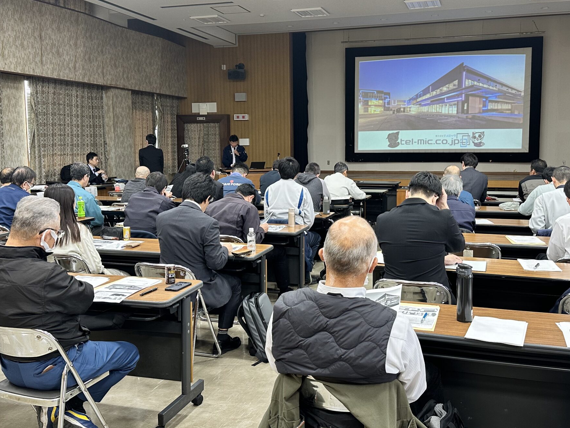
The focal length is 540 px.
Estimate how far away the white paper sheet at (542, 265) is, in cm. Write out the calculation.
Edge pixels: (517, 260), (561, 271)
Real size ≈ 30.4 cm
Apparent size = √((561 − 517)² + (271 − 260)²) = 45 px
Distance from the camera = focal length × real size / apparent size = 540 × 30.4 / 45 = 364.8 cm
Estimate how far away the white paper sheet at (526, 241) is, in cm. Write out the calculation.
Edge pixels: (505, 236), (546, 244)
Real size ≈ 35.7 cm
Apparent size = √((546 − 505)² + (244 − 236)²) = 42 px
Distance from the camera = focal length × real size / apparent size = 540 × 35.7 / 42 = 459.0 cm
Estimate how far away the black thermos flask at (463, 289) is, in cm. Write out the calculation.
Edge pixels: (464, 263), (464, 322)
Real size ≈ 26.9 cm
Apparent size = 322 − 263 = 59 px
Distance from the camera = focal length × real size / apparent size = 540 × 26.9 / 59 = 246.2 cm
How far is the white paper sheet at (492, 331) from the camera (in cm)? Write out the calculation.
Edge pixels: (469, 326), (526, 334)
Real size ≈ 24.4 cm
Apparent size = √((526 − 469)² + (334 − 326)²) = 58 px
Distance from the camera = focal length × real size / apparent size = 540 × 24.4 / 58 = 227.2 cm
